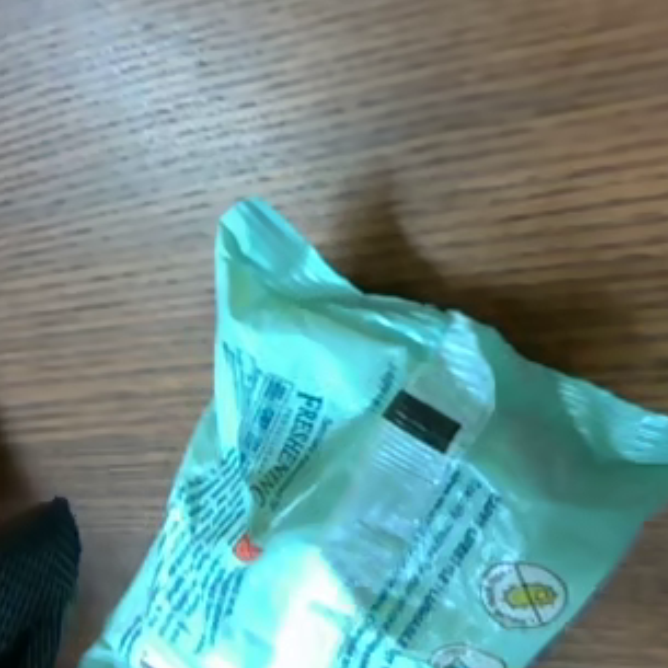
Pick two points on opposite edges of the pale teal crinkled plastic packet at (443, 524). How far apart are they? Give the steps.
True span ~ 7.0 cm
Endpoints: (190, 444), (607, 576)
Span in pixels = sqrt((607 - 190)**2 + (576 - 444)**2) = 437 px
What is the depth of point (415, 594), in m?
0.098
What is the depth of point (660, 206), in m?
0.116
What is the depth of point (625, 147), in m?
0.115
